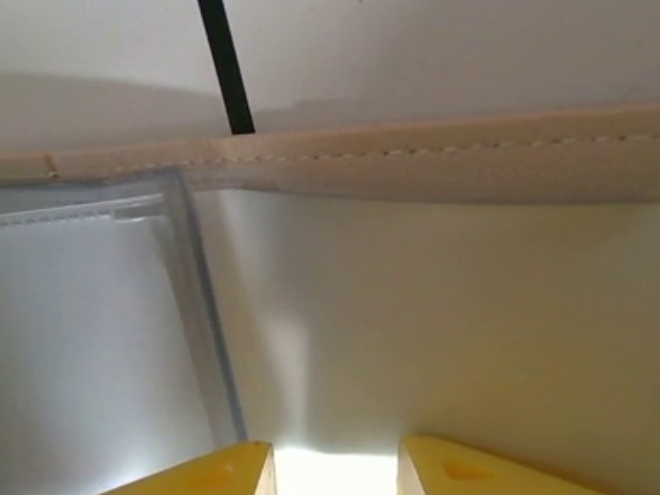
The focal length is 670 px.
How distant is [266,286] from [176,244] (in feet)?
0.047

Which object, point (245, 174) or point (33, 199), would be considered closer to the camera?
point (245, 174)

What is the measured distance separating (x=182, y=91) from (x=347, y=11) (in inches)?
1.09

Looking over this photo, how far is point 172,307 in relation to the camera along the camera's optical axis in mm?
97

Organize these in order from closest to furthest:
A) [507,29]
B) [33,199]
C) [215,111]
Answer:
[507,29]
[215,111]
[33,199]

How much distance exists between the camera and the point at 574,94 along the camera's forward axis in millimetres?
64

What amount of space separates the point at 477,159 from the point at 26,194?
7.9 cm

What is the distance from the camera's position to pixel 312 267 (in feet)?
0.289

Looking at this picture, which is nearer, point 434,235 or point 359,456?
point 434,235

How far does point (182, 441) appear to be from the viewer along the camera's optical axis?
0.106 meters

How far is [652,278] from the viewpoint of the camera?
0.067 metres

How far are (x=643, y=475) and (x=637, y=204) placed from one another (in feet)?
0.106

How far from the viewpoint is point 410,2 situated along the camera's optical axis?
0.068 metres

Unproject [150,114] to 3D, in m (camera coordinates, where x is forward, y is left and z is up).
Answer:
(0.093, 0.025, 0.019)

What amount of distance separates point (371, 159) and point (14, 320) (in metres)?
0.056

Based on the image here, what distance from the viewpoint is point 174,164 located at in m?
0.095

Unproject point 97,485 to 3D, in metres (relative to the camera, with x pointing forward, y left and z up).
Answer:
(0.105, 0.036, -0.037)

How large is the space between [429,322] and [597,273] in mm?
21

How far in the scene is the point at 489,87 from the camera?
0.222 feet

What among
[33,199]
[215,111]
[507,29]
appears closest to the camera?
[507,29]

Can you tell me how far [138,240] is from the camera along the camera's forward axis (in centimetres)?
9.3

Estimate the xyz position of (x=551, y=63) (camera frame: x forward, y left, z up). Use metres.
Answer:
(0.064, -0.021, 0.018)

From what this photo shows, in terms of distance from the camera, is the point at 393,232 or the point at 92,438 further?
the point at 92,438
